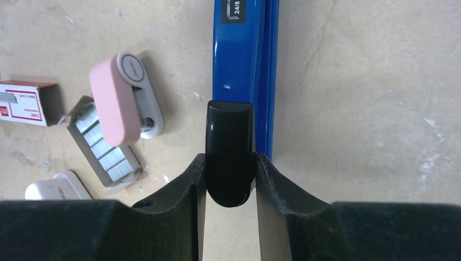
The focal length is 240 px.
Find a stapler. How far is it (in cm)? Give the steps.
Pixel: (125, 100)
Edges: (110, 59), (137, 140)
Size in the image = √((137 − 110)² + (140 − 59)²) = 85 px
True size ≈ 5.5 cm
Depth = focal length × true size / size in the image = 240 × 5.5 / 85 = 15.5 cm
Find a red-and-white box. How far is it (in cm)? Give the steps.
Pixel: (31, 106)
Edges: (29, 123), (32, 82)
Size in the image = √((32 − 29)² + (123 − 82)²) = 41 px
True size ≈ 3.5 cm
Depth = focal length × true size / size in the image = 240 × 3.5 / 41 = 20.5 cm
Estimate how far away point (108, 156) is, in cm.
19.7
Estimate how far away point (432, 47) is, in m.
0.116
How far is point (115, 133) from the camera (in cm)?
15.5
